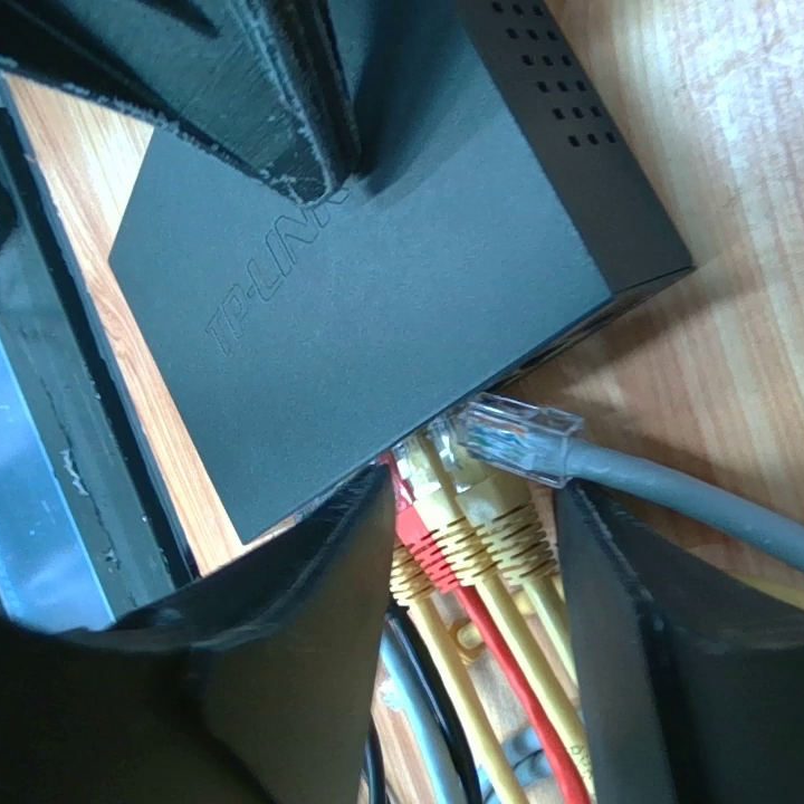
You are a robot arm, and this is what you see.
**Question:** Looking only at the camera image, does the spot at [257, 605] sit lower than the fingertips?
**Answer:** Yes.

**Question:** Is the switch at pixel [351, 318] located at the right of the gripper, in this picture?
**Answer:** No.

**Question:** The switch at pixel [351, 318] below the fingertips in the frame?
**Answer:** No.

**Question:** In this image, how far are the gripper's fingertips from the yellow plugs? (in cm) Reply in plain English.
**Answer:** The yellow plugs sit 0.7 centimetres from the gripper's fingertips.

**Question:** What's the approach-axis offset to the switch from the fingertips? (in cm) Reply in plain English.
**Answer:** The approach depth from the fingertips to the switch is about 2.0 centimetres.

